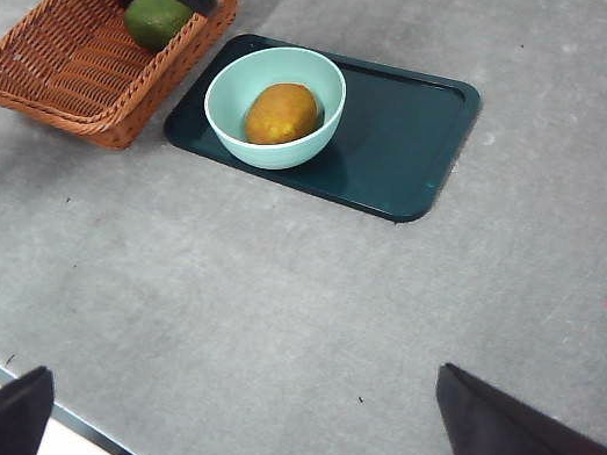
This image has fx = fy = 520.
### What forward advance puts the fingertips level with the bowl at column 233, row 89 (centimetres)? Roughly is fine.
39 cm

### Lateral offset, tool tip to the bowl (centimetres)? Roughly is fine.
1 cm left

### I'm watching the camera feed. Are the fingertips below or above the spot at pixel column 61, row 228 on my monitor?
below

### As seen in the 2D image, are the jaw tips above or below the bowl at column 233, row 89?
below

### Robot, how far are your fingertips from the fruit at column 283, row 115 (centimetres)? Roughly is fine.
35 cm

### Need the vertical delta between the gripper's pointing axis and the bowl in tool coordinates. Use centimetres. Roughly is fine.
4 cm up

